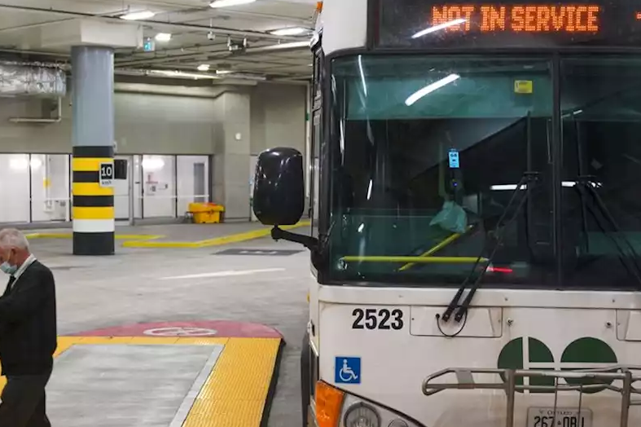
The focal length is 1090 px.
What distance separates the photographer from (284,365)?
37.4 ft

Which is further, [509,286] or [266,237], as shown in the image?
[266,237]

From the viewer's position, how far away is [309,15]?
75.3 feet

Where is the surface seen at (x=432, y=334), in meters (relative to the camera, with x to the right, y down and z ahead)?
(0.50, 0.54, 4.92)

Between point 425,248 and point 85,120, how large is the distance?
20.2 m

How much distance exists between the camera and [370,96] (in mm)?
5076

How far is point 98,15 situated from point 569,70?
1896 centimetres

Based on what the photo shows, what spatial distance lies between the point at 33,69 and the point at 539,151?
2417 centimetres

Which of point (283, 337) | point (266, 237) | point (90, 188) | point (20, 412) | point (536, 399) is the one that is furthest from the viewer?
point (266, 237)

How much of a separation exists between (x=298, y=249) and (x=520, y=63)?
22.1 m

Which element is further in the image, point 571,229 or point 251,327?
point 251,327

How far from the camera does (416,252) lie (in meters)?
5.01

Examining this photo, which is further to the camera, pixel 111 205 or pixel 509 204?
pixel 111 205

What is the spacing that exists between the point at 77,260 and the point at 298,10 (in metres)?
6.98

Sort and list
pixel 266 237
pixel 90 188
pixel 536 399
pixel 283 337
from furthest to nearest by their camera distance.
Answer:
pixel 266 237, pixel 90 188, pixel 283 337, pixel 536 399

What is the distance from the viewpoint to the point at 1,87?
26.9 meters

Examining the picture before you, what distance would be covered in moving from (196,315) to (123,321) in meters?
1.05

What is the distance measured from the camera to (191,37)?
26510 mm

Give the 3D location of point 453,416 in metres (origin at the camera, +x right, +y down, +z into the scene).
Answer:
(0.60, 0.92, 4.91)

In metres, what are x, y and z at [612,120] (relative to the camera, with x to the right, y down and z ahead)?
(1.33, -0.42, 5.05)

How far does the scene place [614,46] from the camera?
5.05 m

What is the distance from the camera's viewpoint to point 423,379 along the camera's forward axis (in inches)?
193

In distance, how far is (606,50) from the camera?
505 cm
